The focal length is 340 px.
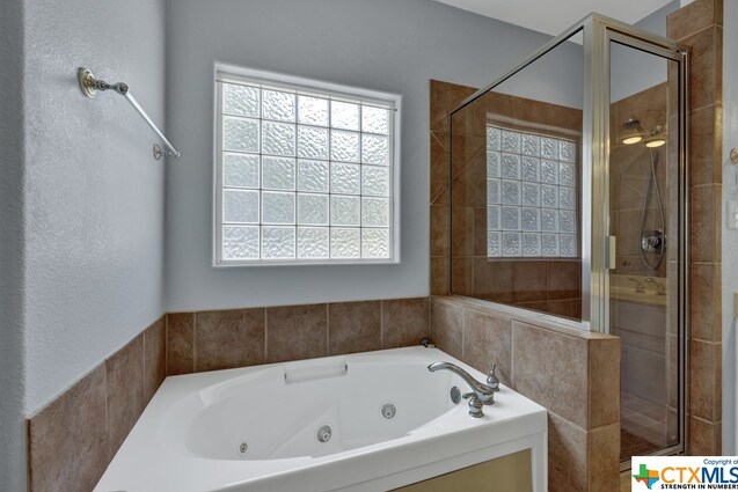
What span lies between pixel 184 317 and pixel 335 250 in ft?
2.68

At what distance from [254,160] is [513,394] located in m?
1.63

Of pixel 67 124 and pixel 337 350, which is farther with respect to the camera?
pixel 337 350

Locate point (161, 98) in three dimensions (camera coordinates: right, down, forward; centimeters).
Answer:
(-91, -65, 149)

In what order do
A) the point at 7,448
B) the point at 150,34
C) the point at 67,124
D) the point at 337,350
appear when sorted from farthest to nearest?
the point at 337,350, the point at 150,34, the point at 67,124, the point at 7,448

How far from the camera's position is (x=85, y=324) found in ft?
2.64

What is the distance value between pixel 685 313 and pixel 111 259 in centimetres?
227

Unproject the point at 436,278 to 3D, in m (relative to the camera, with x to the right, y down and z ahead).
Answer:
(0.42, 0.20, 2.08)

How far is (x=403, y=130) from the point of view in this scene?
201 cm

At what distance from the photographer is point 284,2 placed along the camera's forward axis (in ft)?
5.76

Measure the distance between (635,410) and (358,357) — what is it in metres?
1.24

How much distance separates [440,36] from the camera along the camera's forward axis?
6.92ft

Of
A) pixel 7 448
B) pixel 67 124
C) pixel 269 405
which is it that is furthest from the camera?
pixel 269 405

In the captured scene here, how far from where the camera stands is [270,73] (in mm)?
1735

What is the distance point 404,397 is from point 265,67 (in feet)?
6.05

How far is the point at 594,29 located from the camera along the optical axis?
1.26m

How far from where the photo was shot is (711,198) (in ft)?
4.80

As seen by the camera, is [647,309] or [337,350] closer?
[647,309]

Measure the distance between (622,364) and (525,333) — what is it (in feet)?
1.13

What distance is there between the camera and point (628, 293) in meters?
1.39

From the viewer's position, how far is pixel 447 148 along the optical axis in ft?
6.94

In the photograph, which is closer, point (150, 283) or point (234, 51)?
point (150, 283)

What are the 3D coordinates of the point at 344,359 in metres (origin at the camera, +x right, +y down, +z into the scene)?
(-0.13, 0.59, 1.75)
